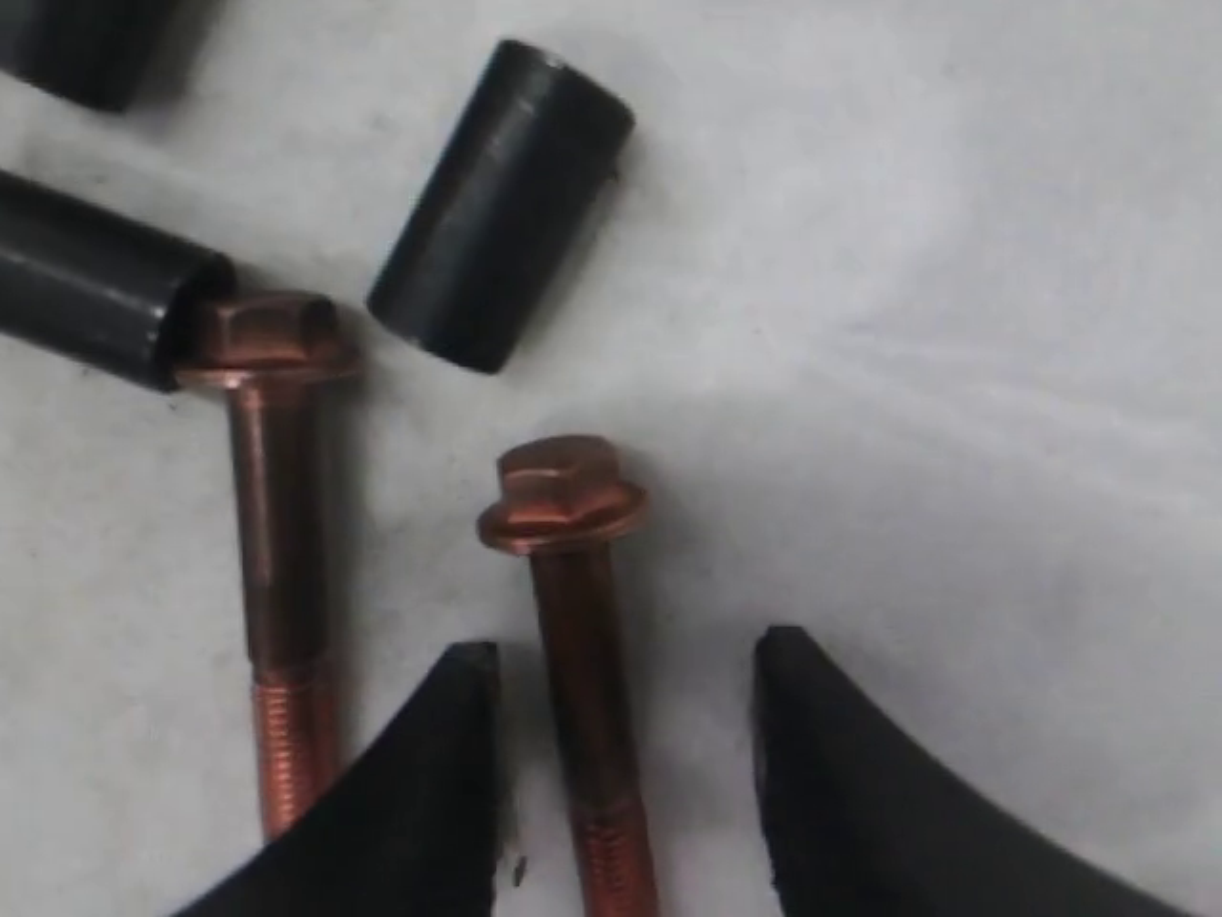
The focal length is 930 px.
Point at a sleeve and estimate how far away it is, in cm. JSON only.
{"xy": [86, 277], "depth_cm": 10.2}
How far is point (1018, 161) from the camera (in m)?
0.112
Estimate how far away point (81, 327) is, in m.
0.101
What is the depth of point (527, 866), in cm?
13.0
